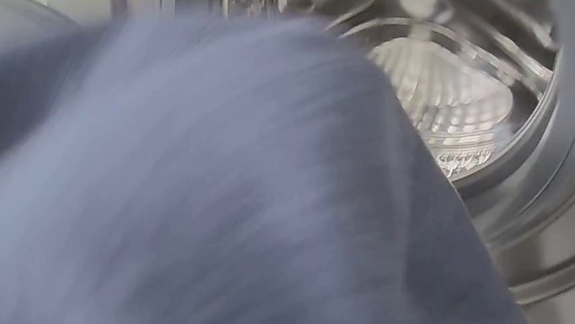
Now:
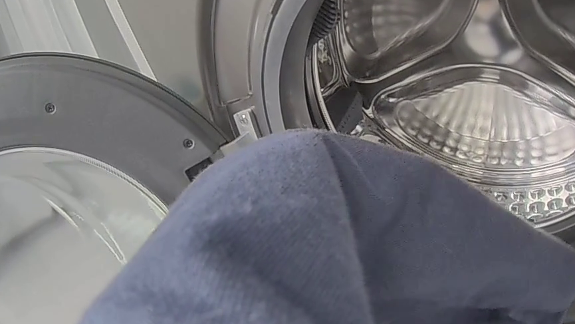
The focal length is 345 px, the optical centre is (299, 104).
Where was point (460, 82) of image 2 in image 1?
[388, 39]
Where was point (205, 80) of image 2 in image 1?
[116, 15]
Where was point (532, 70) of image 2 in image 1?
[465, 34]
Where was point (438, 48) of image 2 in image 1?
[367, 4]
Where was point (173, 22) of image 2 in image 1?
out of view
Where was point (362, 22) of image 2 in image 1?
out of view
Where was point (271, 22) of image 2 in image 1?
out of view
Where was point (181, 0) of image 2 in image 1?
out of view
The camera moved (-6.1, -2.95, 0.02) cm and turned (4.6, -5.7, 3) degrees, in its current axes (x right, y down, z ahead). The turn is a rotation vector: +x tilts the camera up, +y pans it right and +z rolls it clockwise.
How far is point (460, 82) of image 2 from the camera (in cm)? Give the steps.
In image 1: (388, 39)
Lens distortion: too large to triangulate
Depth ≈ 49.3 cm
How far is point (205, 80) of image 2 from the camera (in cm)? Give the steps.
In image 1: (116, 15)
Lens distortion: too large to triangulate
Depth ≈ 33.9 cm
